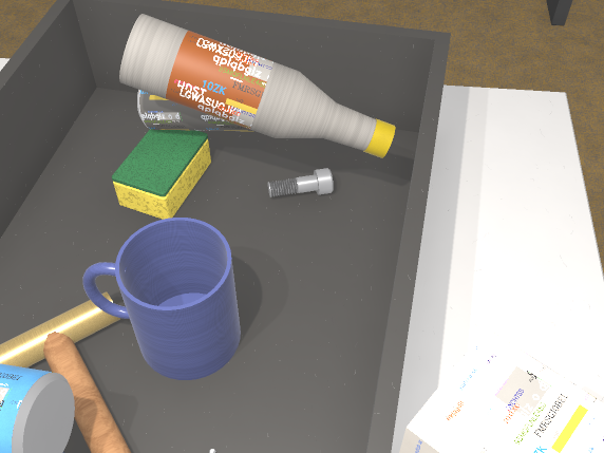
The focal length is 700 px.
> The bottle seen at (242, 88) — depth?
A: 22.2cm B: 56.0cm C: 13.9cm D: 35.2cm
B
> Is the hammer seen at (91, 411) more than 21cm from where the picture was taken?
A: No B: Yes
B
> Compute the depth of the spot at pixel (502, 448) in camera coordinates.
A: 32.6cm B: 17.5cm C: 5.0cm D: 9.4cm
A
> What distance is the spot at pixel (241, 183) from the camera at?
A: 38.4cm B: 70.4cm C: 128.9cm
B
